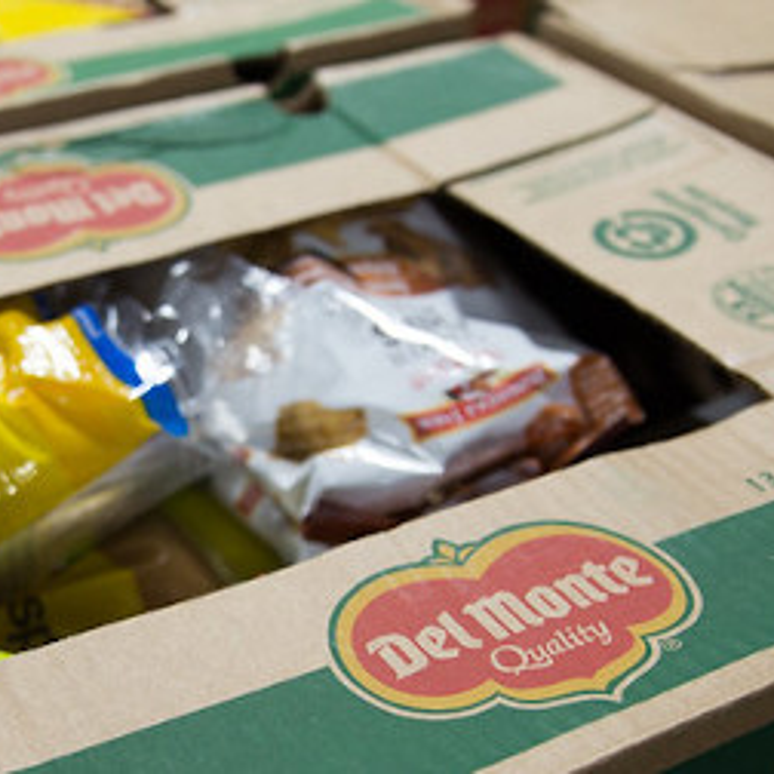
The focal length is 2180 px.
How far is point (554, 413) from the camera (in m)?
0.782
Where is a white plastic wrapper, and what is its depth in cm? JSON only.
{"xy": [379, 388], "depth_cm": 77.4}
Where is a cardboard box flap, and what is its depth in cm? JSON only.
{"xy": [732, 247], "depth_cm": 78.7}
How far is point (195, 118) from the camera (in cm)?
86.8
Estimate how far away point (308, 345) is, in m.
0.792
